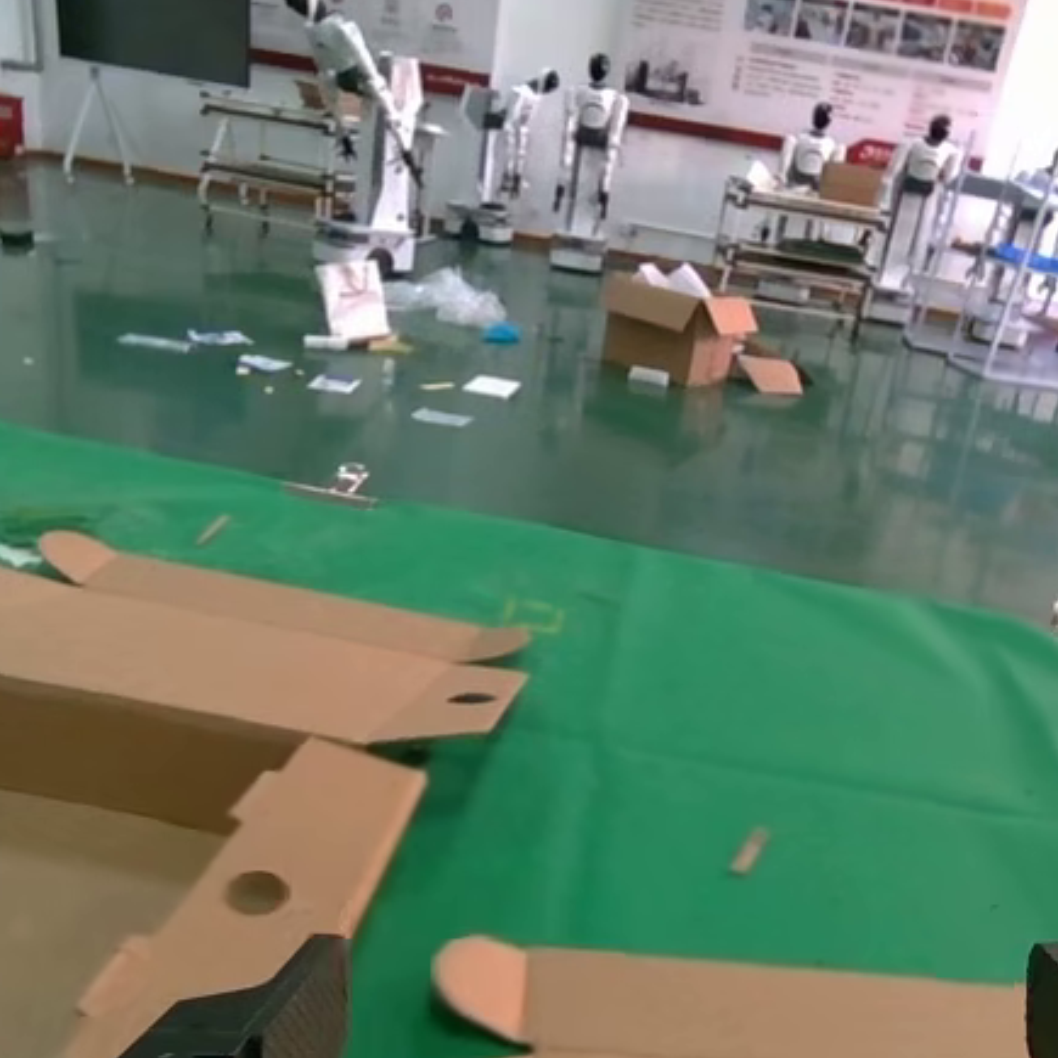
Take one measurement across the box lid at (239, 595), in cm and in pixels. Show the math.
Physical span ≈ 28.9 cm
Edge pixels: (42, 553), (508, 653)
Apparent span = √((508 - 42)² + (653 - 553)²) = 477 px
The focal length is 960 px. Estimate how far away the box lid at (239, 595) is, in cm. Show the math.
Distance from the camera = focal length × physical span / apparent span = 960 × 28.9 / 477 = 58.2 cm
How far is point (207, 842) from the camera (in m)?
0.397
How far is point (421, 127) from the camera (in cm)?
536.7
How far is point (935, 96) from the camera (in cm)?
547.4
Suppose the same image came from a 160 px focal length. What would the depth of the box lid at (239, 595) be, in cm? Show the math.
Distance from the camera = focal length × physical span / apparent span = 160 × 28.9 / 477 = 9.7 cm
